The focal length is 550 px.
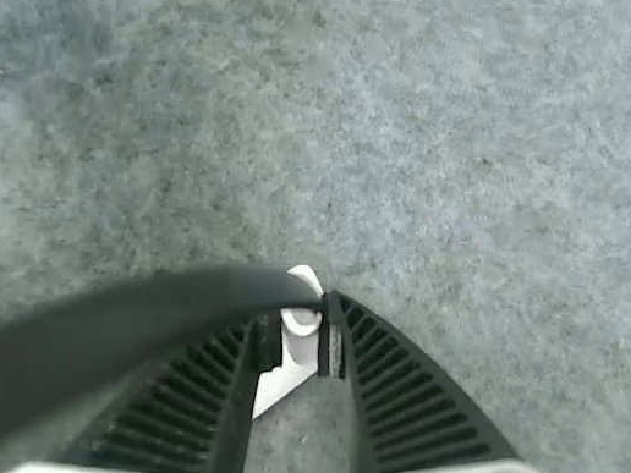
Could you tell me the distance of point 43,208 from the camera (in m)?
0.171

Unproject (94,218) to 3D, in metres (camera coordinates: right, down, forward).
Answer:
(-0.068, -0.006, 0.174)

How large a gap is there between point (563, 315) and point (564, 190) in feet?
0.162

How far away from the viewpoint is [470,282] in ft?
0.641

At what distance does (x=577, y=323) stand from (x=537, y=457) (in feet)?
0.164

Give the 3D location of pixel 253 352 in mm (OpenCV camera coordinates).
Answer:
(-13, 24, 115)

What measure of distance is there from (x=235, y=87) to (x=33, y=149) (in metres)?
0.067

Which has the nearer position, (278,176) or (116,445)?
(116,445)

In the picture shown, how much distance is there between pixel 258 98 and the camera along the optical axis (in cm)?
19.4

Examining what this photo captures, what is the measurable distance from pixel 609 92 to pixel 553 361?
119 mm

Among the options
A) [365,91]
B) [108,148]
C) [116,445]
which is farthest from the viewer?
[365,91]

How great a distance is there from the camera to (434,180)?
202 mm

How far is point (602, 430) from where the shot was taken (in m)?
0.193

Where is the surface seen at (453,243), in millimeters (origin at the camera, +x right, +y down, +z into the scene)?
(50, 3, 197)

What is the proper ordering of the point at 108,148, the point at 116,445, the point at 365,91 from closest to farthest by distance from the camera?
the point at 116,445
the point at 108,148
the point at 365,91

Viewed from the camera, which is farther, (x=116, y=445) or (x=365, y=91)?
(x=365, y=91)

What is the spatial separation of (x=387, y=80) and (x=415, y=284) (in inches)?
3.08

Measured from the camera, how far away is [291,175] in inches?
7.48

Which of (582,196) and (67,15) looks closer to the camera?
(67,15)

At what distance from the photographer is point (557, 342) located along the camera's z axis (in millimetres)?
197

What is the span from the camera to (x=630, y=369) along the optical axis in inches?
7.91

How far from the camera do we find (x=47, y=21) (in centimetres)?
18.5
